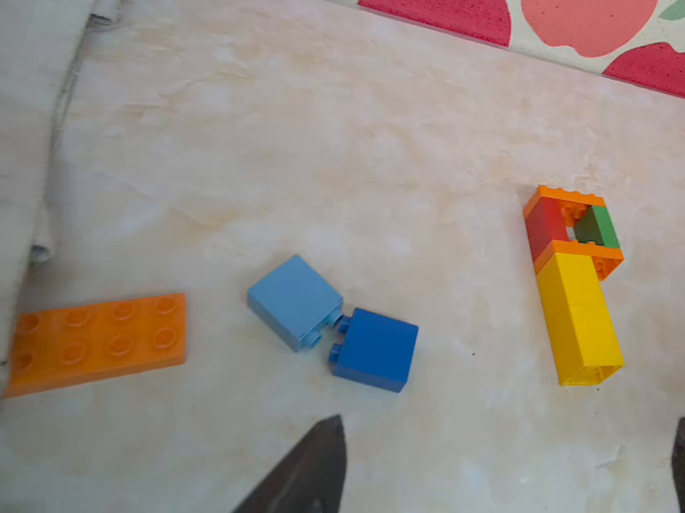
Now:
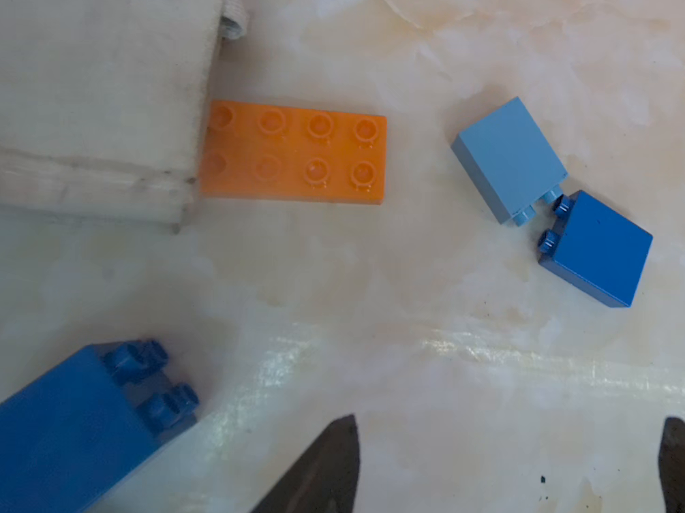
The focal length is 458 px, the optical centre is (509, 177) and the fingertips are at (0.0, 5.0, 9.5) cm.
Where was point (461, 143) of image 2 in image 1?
[251, 297]
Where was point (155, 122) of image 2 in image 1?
out of view
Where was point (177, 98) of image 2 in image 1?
out of view
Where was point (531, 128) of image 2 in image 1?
[311, 274]
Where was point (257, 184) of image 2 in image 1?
[63, 369]
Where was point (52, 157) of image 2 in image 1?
out of view
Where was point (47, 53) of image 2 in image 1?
out of view
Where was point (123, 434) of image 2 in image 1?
out of view
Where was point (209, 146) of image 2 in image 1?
[18, 345]
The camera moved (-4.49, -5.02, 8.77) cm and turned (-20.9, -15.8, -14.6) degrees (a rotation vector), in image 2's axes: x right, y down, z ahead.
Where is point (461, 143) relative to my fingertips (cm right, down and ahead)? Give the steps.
Same point in image 1: (251, 297)
Lens distortion: small, but non-square pixels can throw off triangulation
Estimated depth ≈ 18.6 cm
Right of the camera = (x - centre x) * depth / focal length = (461 - 509) * 18.6 / 458 = -1.9 cm
Down from the camera = (y - centre y) * depth / focal length = (143 - 177) * 18.6 / 458 = -1.4 cm
From the fingertips = (right, down, depth) - fingertips = (-1.9, -1.4, 18.6) - (0.0, 5.0, 9.5) = (-1.9, -6.4, 9.1) cm
If I closed now, would that point be between the fingertips? no
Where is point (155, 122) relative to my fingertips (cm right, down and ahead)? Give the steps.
Same point in image 1: out of view, so can't triangulate
Estimated depth ≈ 13.1 cm
Right of the camera = (x - centre x) * depth / focal length = (155 - 509) * 13.1 / 458 = -10.1 cm
Down from the camera = (y - centre y) * depth / focal length = (122 - 177) * 13.1 / 458 = -1.6 cm
From the fingertips = (right, down, depth) - fingertips = (-10.1, -1.6, 13.1) - (0.0, 5.0, 9.5) = (-10.1, -6.6, 3.6) cm
If I closed now, would that point be between the fingertips? no
